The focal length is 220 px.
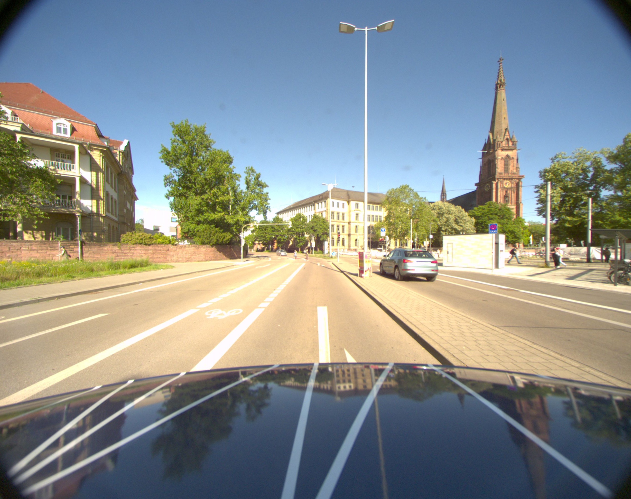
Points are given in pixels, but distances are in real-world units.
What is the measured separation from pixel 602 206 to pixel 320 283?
184 ft

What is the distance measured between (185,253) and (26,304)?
2138 centimetres

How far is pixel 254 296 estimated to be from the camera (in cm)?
829

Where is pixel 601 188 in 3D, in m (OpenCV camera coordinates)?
(51.91, -11.49, 40.36)

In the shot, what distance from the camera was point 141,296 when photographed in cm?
893

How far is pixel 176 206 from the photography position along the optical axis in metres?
34.6

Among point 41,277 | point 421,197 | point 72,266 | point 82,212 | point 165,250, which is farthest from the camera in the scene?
point 421,197

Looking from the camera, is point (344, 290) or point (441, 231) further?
point (441, 231)

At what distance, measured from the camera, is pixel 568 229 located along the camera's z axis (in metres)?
41.2

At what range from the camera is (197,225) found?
102 feet

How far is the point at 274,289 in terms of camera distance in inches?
380

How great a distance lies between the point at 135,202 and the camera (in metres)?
60.6

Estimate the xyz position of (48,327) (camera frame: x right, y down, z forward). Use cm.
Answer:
(-641, 180, 529)

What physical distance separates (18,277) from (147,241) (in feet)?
46.3

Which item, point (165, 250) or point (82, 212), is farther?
point (82, 212)

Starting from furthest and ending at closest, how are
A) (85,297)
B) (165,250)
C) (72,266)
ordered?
(165,250)
(72,266)
(85,297)

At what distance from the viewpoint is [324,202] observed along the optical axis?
7819 cm

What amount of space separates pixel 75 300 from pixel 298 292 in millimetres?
8282

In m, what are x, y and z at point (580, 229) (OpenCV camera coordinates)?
(50.35, -4.20, 42.23)

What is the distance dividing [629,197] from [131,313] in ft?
203

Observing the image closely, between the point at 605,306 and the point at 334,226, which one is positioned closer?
the point at 605,306

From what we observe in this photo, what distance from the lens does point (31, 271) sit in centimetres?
1138

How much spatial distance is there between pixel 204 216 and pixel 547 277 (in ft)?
116
